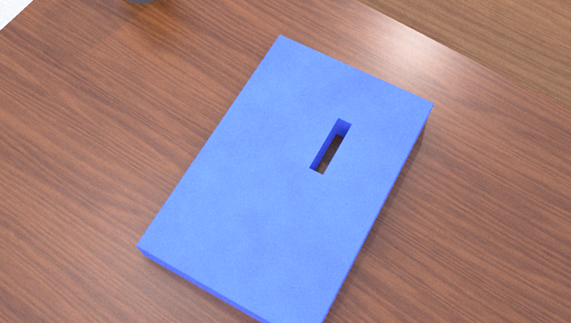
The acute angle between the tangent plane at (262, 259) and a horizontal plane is 0°.
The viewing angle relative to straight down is 25°.
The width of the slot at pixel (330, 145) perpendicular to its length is 1 cm.
